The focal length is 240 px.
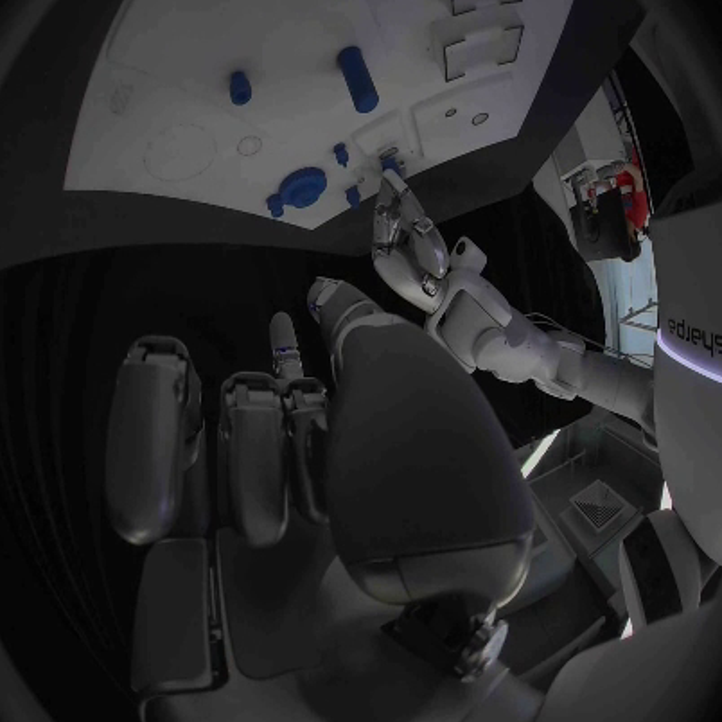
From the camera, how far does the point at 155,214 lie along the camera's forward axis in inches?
7.31

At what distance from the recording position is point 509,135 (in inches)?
10.57

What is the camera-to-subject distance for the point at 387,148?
0.248 meters

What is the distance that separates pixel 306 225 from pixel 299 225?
0.022 m

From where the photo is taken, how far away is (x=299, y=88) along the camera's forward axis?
125mm

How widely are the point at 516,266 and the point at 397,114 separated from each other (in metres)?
1.292

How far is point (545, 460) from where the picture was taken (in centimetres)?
224.4

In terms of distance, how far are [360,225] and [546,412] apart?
1.352 meters

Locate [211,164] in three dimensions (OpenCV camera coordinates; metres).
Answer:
(-0.138, -0.150, 0.169)

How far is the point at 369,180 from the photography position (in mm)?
333

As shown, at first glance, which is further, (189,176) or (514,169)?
(514,169)

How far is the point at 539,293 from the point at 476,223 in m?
0.501

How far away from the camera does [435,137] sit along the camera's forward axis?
250 mm

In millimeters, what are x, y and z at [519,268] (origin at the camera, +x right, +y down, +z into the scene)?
(902, -409, 1164)

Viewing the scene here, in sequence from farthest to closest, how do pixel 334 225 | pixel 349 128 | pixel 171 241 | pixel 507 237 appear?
1. pixel 507 237
2. pixel 334 225
3. pixel 171 241
4. pixel 349 128

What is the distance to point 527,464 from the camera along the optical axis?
160.7 centimetres

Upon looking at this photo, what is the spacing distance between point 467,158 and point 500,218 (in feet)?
3.457

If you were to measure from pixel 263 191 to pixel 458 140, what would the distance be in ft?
0.888

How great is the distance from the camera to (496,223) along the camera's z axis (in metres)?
1.136

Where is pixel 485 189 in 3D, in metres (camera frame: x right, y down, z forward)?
(0.327, -0.348, 0.517)

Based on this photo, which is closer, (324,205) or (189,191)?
(189,191)

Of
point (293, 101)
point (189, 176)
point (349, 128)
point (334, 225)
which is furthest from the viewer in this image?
point (334, 225)

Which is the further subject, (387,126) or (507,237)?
(507,237)
